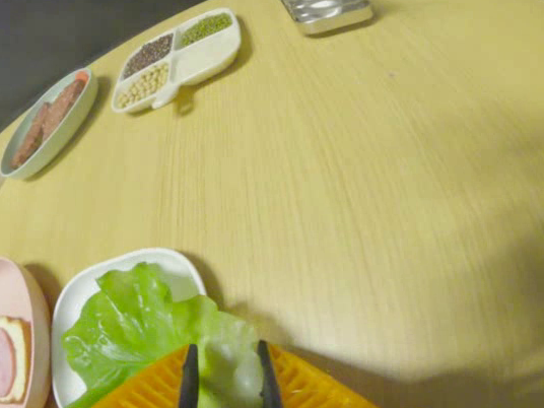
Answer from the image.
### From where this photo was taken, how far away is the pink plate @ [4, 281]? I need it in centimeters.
25.8

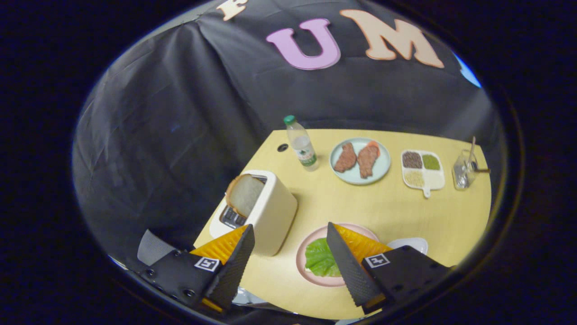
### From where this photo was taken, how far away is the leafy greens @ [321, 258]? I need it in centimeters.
28.9

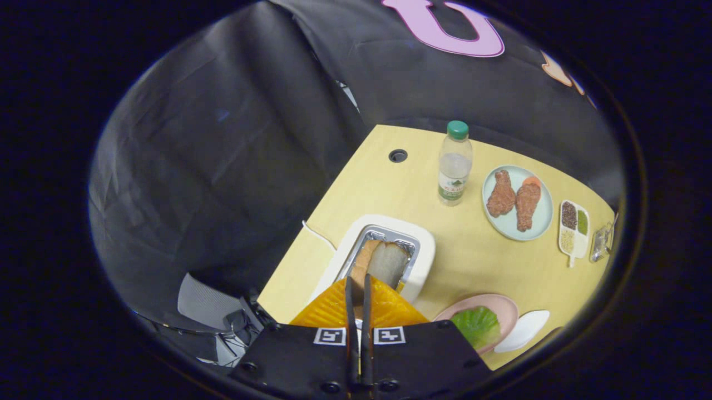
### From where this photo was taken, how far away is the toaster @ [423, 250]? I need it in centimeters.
20.8

